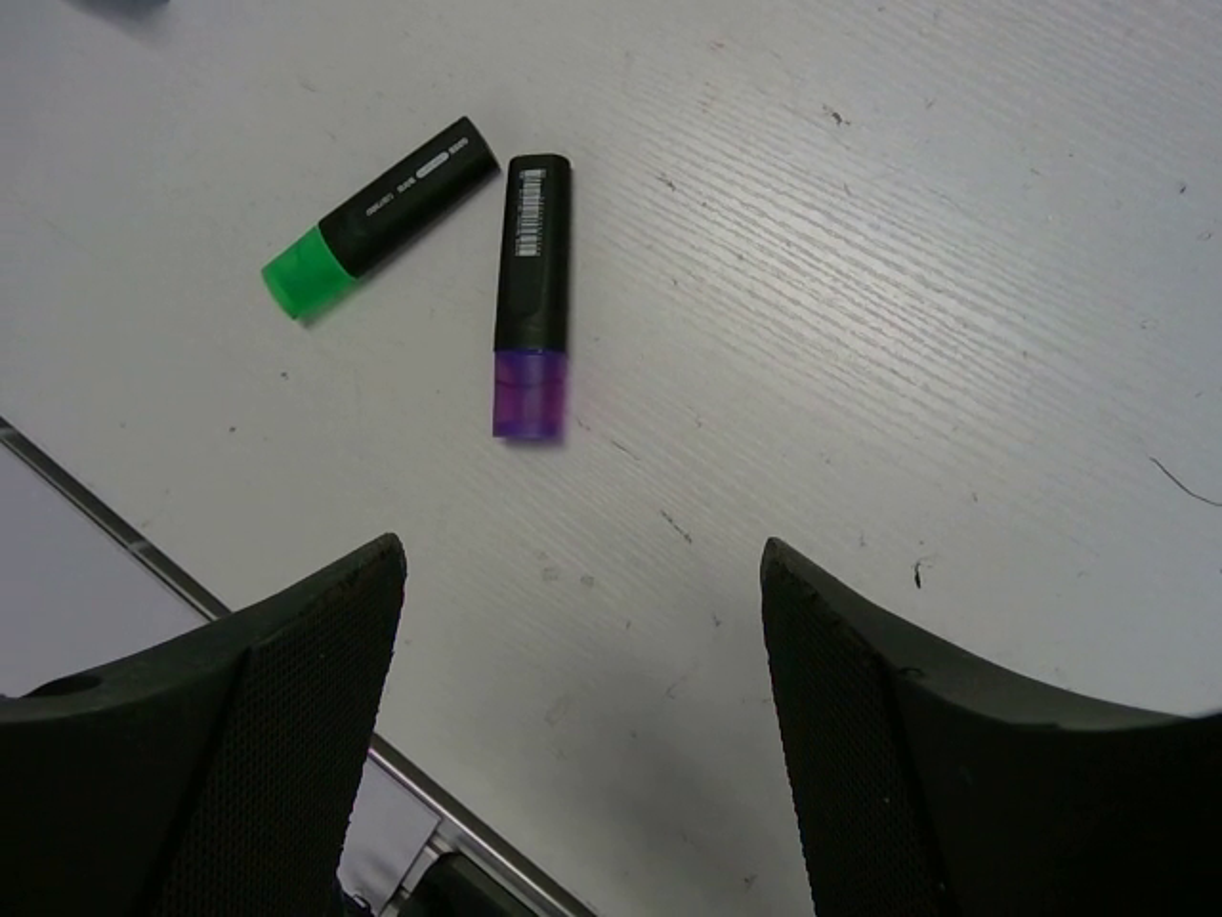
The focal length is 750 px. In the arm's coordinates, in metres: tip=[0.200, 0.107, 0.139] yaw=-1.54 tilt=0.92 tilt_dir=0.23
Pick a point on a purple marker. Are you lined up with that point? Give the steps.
Purple marker: at (531, 297)
Where the gripper would land if lowered vertically: (683, 518)
Offset right in the picture ≈ -0.053 m
Offset up in the picture ≈ 0.080 m
Picture right, in the arm's axes = (cos(yaw), sin(yaw)) = (cos(-1.54), sin(-1.54)) = (0.031, -1.000)
Picture up, in the arm's axes = (-sin(yaw), cos(yaw)) = (1.000, 0.031)
Move = offset right × picture right + offset up × picture up = -0.053 × (0.031, -1.000) + 0.080 × (1.000, 0.031) = (0.078, 0.055) m
Target = tip + move = (0.200, 0.107) + (0.078, 0.055) = (0.278, 0.162) m
Distance to move = √(0.078² + 0.055²) = 0.095 m
Lined up (within 0.02 m)? 0.095 ≥ 0.02, so no
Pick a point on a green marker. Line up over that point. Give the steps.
Green marker: at (308, 277)
Where the gripper would land if lowered vertically: (683, 518)
Offset right in the picture ≈ -0.147 m
Offset up in the picture ≈ 0.093 m
Picture right, in the arm's axes = (cos(yaw), sin(yaw)) = (cos(-1.54), sin(-1.54)) = (0.031, -1.000)
Picture up, in the arm's axes = (-sin(yaw), cos(yaw)) = (1.000, 0.031)
Move = offset right × picture right + offset up × picture up = -0.147 × (0.031, -1.000) + 0.093 × (1.000, 0.031) = (0.088, 0.150) m
Target = tip + move = (0.200, 0.107) + (0.088, 0.150) = (0.288, 0.257) m
Distance to move = √(0.088² + 0.150²) = 0.174 m
Lined up before the move (within 0.02 m)? 0.174 ≥ 0.02, so no
